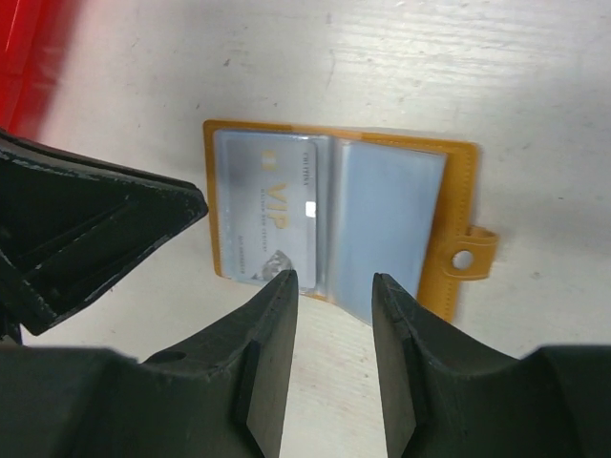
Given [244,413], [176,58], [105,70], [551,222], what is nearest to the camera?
[244,413]

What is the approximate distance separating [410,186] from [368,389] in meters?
0.139

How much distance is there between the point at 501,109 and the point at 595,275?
0.091 metres

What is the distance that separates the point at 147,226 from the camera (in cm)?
19.2

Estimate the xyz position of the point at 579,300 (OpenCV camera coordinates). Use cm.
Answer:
(13.5, 3.5, 19.2)

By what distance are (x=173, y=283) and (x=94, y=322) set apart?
11.4 cm

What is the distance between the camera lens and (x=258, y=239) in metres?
0.261

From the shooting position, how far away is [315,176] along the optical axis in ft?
0.749

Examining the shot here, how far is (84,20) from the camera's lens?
280 millimetres

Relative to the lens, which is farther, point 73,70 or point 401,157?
point 73,70

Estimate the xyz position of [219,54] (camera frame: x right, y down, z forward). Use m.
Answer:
(-0.049, -0.100, 0.243)

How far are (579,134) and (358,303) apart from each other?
0.454 ft

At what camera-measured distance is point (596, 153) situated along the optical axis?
0.563 feet

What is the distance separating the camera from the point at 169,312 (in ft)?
1.083

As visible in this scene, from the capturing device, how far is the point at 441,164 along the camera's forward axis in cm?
20.1

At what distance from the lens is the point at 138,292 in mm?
339

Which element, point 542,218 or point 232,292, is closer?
point 542,218

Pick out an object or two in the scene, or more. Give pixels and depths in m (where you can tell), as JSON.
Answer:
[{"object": "clear sleeve", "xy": [389, 223]}, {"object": "pale blue-grey credit card", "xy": [270, 205], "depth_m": 0.248}]
